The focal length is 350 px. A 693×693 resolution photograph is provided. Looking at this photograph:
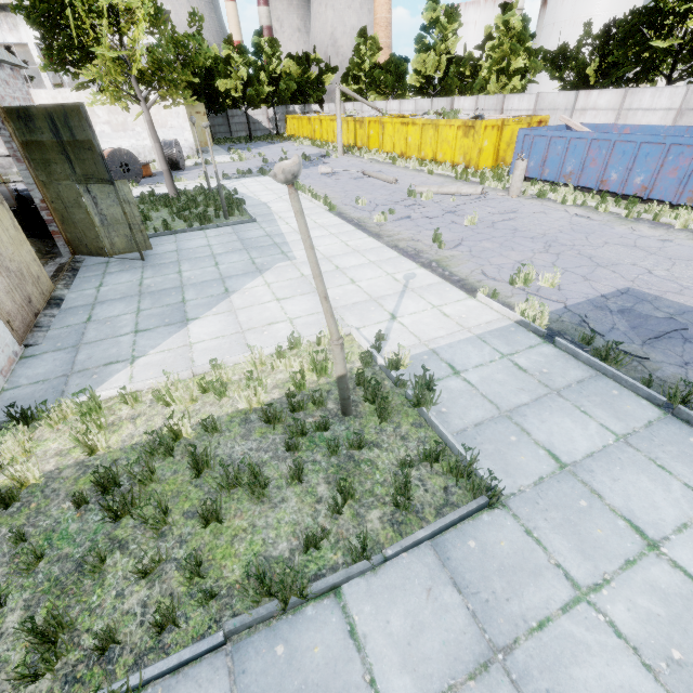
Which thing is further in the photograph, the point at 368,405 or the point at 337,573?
the point at 368,405

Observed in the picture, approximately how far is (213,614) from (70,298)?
28.5 feet

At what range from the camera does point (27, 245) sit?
26.6ft

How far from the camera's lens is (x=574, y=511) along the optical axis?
12.3ft

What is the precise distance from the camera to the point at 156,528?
12.0 ft

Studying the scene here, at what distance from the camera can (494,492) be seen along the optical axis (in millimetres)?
3656

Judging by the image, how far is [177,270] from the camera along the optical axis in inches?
389

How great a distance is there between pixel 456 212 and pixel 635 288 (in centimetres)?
713

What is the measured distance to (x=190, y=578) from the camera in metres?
3.29

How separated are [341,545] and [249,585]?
0.95 m

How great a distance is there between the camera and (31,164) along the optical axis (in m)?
9.45

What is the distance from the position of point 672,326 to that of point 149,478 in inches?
345

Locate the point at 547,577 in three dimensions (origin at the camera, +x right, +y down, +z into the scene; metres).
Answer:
(1.88, 2.16, 3.24)

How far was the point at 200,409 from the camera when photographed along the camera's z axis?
17.2ft

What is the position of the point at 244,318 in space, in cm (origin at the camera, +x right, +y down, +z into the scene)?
(-220, -59, 744)

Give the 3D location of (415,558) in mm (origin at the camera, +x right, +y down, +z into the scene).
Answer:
(665, 2048, 3352)

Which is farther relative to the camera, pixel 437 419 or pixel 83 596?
pixel 437 419

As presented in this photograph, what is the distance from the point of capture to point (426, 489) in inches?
158

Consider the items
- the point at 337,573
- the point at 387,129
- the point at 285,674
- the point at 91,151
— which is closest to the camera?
the point at 285,674

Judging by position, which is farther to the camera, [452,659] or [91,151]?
[91,151]

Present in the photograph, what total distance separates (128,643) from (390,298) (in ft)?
22.4

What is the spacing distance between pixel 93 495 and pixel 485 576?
4.43 metres

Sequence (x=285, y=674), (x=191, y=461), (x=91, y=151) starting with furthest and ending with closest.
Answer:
(x=91, y=151), (x=191, y=461), (x=285, y=674)
